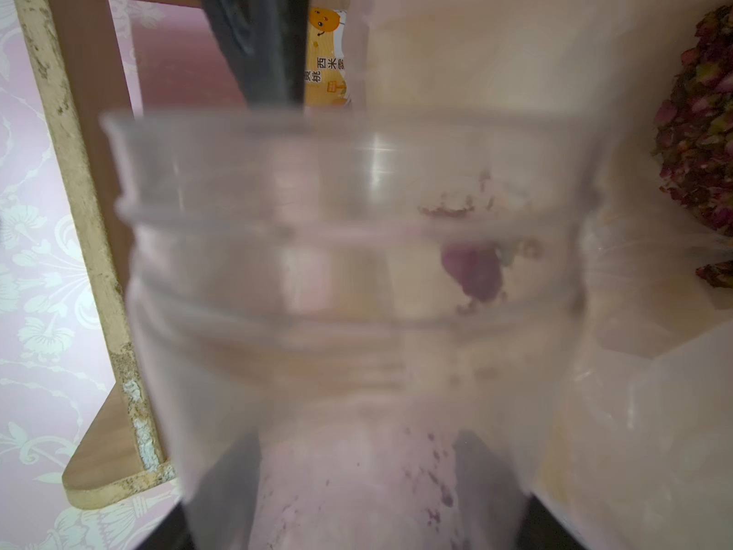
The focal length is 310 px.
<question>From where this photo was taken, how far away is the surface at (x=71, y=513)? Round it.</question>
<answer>36cm</answer>
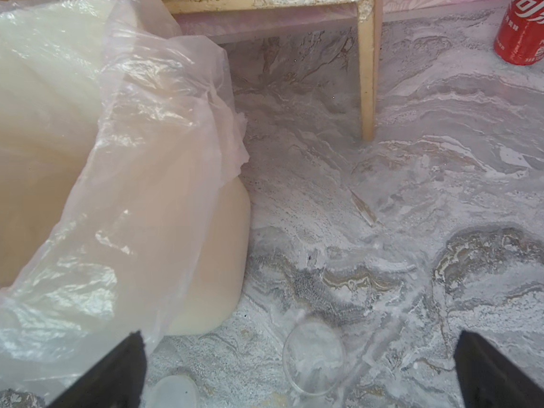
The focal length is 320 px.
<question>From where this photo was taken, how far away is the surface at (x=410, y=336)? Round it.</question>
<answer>33cm</answer>
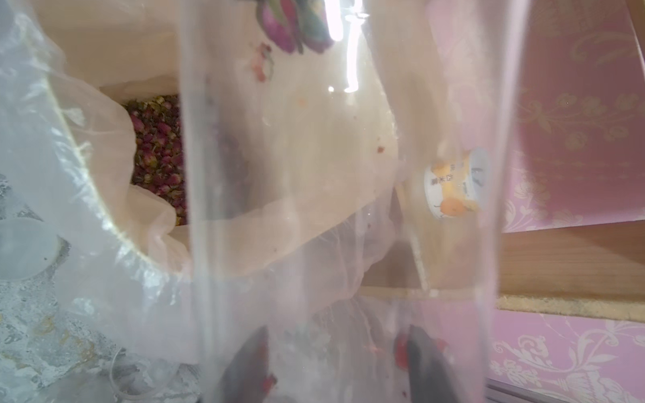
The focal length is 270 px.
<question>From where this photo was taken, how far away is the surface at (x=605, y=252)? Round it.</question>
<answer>26cm</answer>
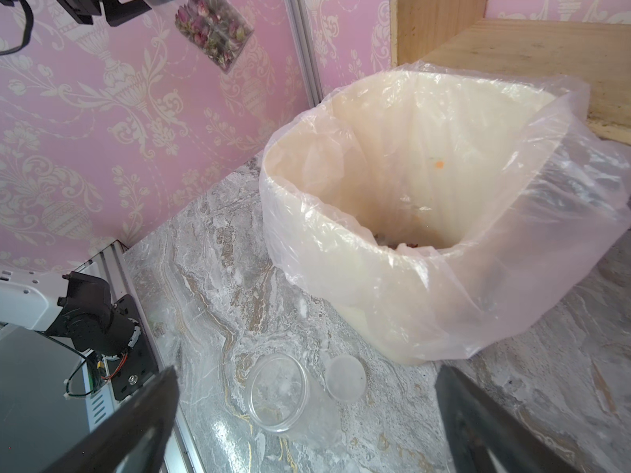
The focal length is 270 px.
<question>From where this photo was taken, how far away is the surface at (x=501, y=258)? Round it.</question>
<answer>14cm</answer>
